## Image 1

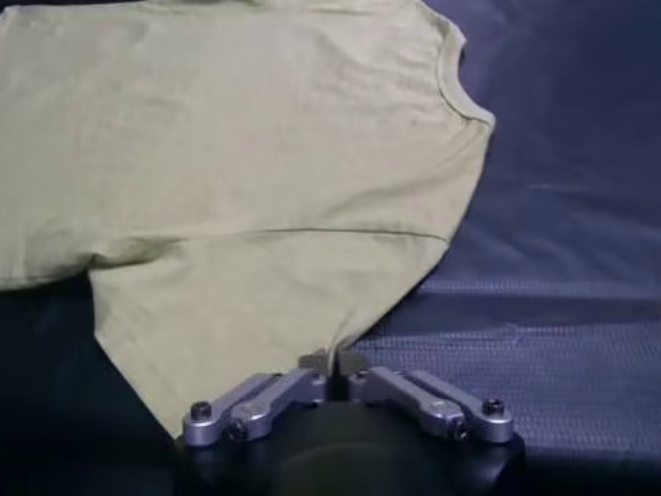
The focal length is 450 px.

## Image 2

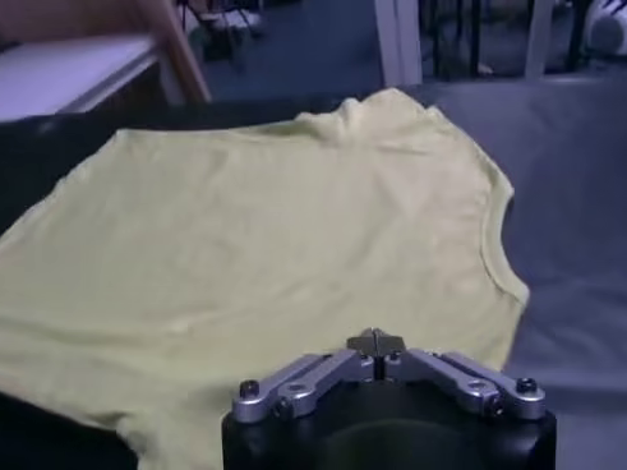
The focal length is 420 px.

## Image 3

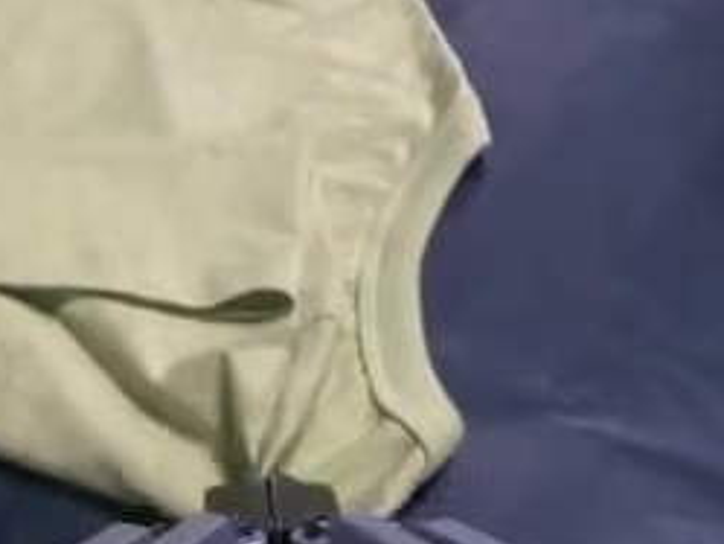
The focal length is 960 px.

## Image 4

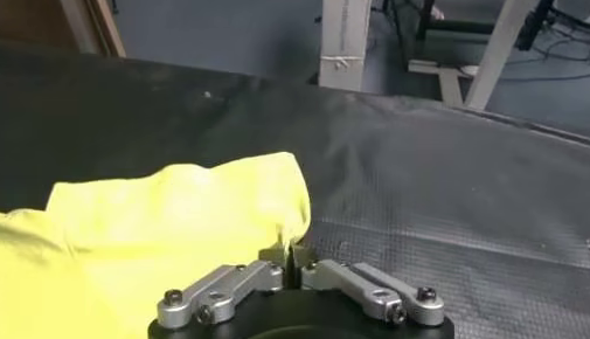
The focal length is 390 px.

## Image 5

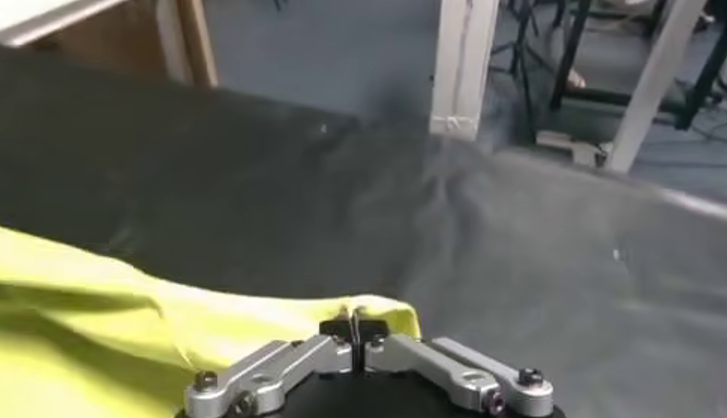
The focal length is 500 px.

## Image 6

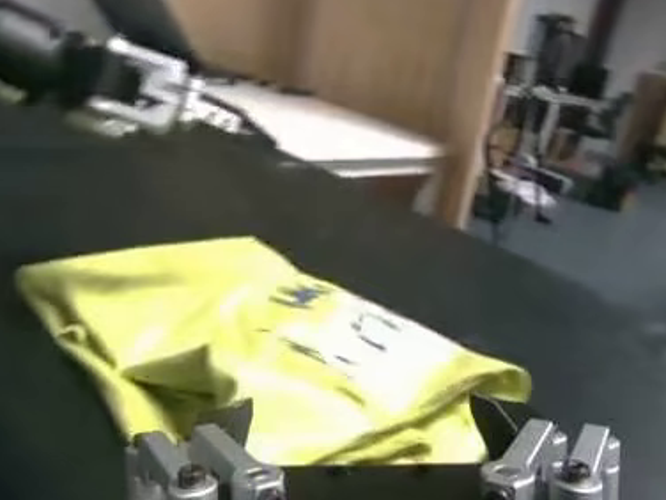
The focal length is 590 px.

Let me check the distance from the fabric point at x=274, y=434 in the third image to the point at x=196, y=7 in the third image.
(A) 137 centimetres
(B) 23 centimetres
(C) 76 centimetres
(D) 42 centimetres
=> (B) 23 centimetres
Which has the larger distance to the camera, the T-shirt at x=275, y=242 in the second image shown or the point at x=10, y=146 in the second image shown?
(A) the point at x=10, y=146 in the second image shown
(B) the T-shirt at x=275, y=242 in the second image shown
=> (A) the point at x=10, y=146 in the second image shown
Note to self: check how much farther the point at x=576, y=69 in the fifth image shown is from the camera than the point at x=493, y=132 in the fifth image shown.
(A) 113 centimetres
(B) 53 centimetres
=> (B) 53 centimetres
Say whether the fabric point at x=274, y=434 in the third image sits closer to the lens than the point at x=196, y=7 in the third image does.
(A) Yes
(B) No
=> (A) Yes
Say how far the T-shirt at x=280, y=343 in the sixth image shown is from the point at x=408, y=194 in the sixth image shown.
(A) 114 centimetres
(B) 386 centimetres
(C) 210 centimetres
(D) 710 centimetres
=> (A) 114 centimetres
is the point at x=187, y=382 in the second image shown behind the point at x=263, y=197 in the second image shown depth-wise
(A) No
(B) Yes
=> (A) No
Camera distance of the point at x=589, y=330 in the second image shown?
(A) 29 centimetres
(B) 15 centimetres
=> (A) 29 centimetres
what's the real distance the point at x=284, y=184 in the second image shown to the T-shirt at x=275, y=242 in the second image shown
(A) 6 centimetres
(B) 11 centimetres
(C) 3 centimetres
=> (B) 11 centimetres
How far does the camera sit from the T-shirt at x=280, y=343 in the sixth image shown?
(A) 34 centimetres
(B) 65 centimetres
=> (A) 34 centimetres
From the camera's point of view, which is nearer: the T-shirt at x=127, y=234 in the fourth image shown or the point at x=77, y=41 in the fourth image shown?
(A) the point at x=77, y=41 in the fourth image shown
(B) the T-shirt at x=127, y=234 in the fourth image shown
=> (B) the T-shirt at x=127, y=234 in the fourth image shown
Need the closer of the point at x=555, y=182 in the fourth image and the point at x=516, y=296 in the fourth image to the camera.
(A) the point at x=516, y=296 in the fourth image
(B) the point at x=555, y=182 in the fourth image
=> (A) the point at x=516, y=296 in the fourth image
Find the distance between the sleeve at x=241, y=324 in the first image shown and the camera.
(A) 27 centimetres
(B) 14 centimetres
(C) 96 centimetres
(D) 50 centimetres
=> (A) 27 centimetres
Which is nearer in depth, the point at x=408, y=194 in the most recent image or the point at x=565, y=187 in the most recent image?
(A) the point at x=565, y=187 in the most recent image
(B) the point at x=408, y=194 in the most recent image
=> (B) the point at x=408, y=194 in the most recent image
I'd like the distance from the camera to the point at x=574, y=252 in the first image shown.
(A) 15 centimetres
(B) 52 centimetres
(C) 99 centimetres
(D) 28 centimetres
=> (D) 28 centimetres
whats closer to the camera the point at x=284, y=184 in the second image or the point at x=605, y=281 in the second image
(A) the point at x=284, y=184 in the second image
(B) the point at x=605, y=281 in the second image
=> (B) the point at x=605, y=281 in the second image
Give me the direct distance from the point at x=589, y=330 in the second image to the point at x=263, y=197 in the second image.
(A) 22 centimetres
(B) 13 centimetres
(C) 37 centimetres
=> (C) 37 centimetres
